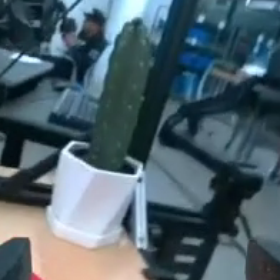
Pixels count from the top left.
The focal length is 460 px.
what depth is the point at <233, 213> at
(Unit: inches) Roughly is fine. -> 38
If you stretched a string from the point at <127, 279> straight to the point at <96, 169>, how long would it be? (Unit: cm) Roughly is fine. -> 17
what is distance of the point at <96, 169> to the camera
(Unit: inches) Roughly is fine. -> 27
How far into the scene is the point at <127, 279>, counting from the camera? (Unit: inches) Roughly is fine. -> 27
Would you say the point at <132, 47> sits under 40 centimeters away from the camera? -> Nope.
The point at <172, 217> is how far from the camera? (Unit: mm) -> 927
